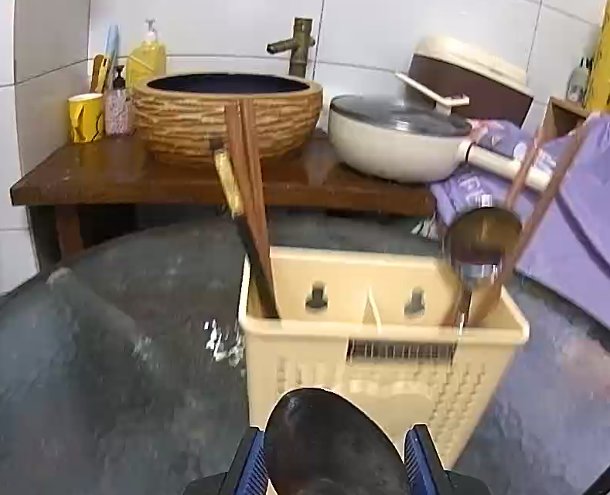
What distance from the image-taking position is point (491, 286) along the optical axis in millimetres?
253

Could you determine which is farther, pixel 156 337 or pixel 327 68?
pixel 327 68

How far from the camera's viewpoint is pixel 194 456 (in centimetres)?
31.2

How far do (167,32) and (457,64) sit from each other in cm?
70.2

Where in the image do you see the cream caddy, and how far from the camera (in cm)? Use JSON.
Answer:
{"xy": [386, 353], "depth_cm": 21.2}

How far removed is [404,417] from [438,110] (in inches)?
31.35

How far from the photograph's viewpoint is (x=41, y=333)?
16.40 inches

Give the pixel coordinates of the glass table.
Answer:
[46,415]

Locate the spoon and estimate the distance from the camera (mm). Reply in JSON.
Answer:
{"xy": [332, 466], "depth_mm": 110}

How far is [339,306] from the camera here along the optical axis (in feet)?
0.915

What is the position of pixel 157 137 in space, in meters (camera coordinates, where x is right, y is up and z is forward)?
(-0.272, 0.208, 0.836)

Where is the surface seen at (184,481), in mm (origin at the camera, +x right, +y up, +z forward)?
(-86, -158, 291)

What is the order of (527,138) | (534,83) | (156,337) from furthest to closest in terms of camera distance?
(534,83) → (527,138) → (156,337)

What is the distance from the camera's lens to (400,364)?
8.52 inches

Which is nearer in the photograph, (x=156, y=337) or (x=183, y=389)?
(x=183, y=389)

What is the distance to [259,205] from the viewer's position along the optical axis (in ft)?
0.824

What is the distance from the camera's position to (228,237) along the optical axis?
0.625 m

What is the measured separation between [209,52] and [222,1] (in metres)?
0.136

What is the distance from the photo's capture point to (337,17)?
111.1 cm

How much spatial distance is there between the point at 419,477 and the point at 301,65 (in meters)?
1.110
